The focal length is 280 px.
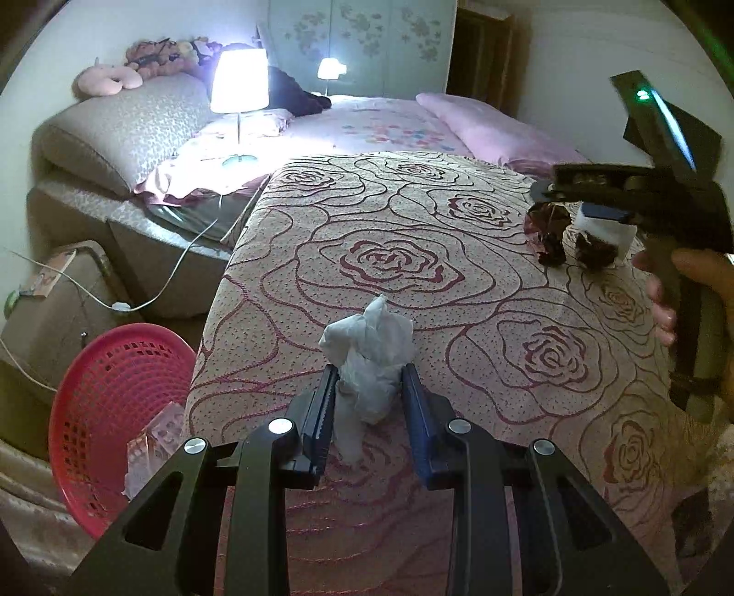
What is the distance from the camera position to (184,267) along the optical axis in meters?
0.67

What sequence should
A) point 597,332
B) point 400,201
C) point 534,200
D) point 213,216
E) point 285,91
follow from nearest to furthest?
1. point 597,332
2. point 534,200
3. point 400,201
4. point 213,216
5. point 285,91

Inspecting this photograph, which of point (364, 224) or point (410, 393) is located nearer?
point (410, 393)

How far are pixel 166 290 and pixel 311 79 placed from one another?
315.8 cm

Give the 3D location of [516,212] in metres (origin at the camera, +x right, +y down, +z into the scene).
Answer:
(0.169, -0.106, 0.278)

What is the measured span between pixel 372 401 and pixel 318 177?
246 millimetres

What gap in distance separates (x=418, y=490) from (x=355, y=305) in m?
0.10

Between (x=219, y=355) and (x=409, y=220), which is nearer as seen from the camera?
(x=219, y=355)

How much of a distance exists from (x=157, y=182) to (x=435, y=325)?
0.88 metres

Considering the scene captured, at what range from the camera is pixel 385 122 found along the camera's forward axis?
1110 mm

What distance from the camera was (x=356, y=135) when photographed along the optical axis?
90.9 centimetres

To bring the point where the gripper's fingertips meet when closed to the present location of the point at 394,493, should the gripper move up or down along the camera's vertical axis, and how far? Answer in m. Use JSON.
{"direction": "down", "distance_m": 0.043}

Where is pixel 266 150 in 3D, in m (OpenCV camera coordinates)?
(-0.325, -0.498, 0.775)

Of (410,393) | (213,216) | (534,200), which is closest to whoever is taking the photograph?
(410,393)

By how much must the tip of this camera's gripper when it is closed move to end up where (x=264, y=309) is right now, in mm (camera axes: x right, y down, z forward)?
(-58, -32, 24)

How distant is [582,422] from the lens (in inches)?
4.74

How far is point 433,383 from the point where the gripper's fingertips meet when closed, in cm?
3.4

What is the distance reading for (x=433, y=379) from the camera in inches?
5.37

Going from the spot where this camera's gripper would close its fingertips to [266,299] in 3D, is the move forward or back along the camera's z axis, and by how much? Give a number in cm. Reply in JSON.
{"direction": "forward", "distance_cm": 3.0}

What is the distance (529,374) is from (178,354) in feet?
0.86

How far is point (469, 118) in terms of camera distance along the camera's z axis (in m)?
0.93

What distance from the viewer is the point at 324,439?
0.263 feet

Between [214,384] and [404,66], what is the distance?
12.397 feet

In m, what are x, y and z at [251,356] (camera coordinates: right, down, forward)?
(-0.059, 0.026, 0.134)

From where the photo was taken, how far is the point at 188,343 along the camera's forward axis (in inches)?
31.76

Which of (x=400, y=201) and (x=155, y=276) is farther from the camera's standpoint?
(x=155, y=276)

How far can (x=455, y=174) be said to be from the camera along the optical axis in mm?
327
